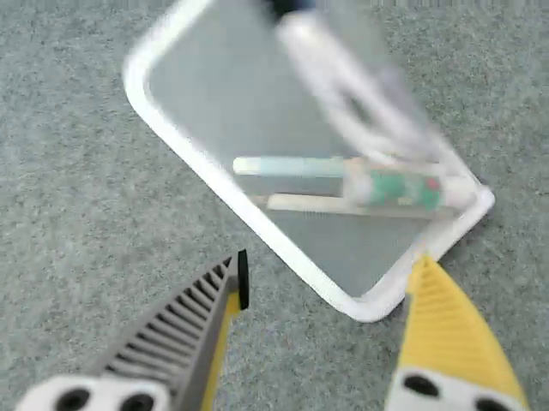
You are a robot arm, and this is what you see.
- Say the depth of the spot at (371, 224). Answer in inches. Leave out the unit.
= 10.5
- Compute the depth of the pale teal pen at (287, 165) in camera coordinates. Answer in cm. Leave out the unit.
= 27.6
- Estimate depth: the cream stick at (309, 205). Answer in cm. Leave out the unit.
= 27.0
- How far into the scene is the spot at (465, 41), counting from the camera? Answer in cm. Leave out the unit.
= 30.6
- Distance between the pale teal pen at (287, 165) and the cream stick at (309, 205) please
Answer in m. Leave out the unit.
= 0.032
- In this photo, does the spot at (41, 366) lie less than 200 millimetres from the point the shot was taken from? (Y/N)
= N.
